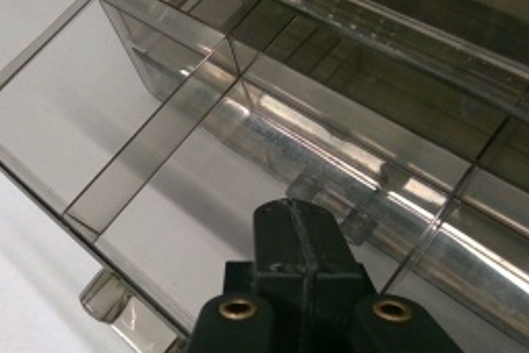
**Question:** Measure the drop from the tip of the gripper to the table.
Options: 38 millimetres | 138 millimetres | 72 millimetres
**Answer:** 72 millimetres

